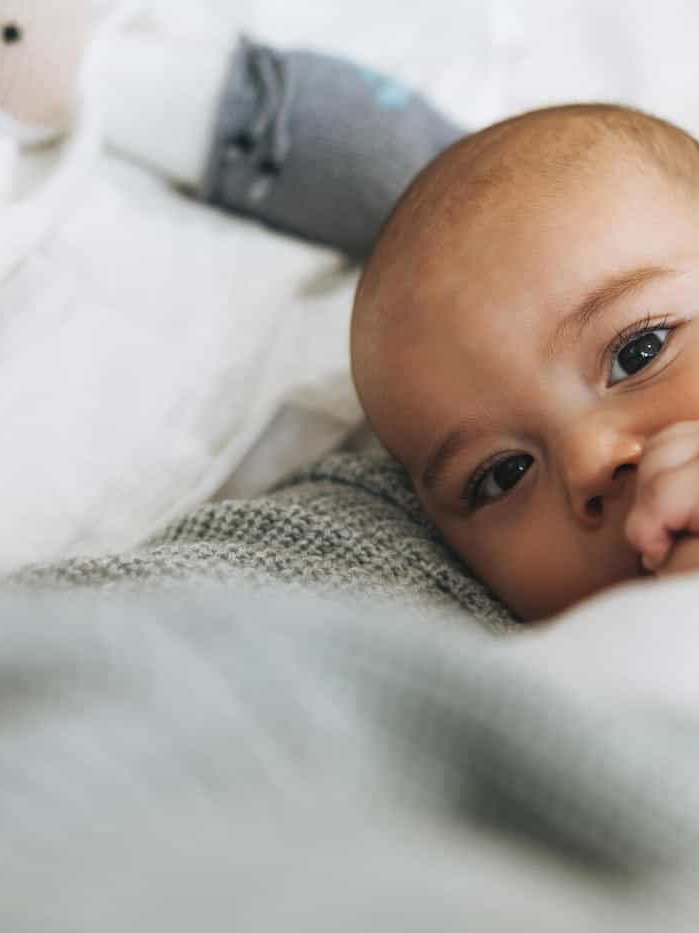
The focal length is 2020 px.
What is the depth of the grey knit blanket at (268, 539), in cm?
48.4
